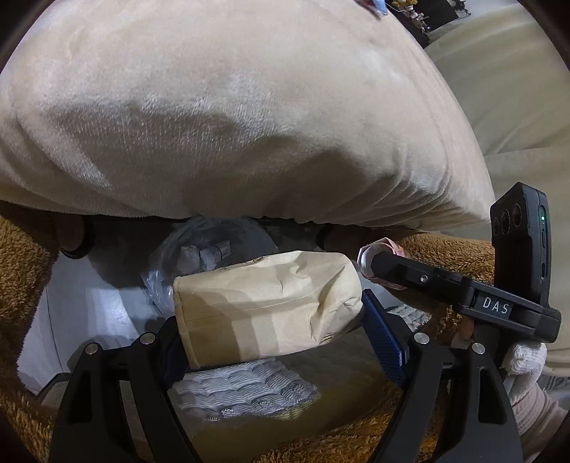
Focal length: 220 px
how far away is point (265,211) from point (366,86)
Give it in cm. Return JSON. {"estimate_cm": 13.5}
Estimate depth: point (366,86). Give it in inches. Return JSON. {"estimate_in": 4.5}
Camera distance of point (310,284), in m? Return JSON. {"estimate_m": 0.098}
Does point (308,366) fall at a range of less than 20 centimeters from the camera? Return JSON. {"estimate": false}
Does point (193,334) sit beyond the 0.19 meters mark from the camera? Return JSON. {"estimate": false}
